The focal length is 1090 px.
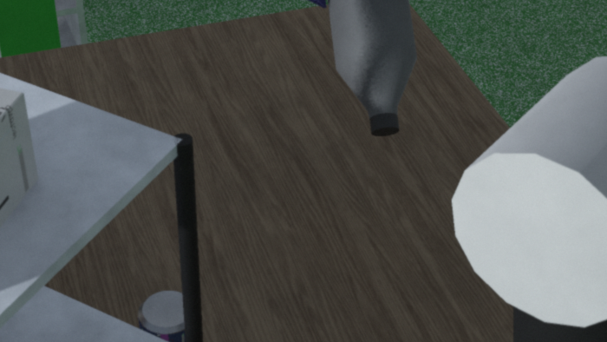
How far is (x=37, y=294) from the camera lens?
0.868 metres

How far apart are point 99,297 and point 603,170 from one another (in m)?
0.752

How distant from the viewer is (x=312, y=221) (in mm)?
1266

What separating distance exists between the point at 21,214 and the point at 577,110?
320 mm

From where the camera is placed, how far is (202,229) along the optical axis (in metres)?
1.251

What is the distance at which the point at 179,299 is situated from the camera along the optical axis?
979mm

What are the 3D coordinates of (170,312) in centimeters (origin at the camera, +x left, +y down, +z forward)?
(11.9, 12.6, 96.7)

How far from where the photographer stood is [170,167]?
133.6 cm

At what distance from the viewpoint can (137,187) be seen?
0.662 meters

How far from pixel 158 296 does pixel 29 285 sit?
1.296 ft

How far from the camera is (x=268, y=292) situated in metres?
1.175

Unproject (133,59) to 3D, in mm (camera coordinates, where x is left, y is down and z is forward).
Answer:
(238, -156, 1520)

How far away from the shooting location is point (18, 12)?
82.43 inches

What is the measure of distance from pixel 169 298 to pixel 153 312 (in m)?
0.022
